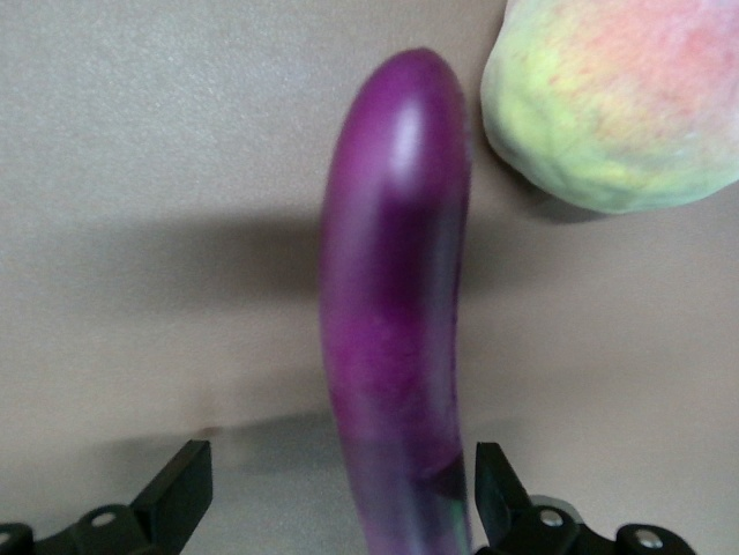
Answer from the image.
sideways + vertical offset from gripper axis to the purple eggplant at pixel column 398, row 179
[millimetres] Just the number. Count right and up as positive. (17, 91)
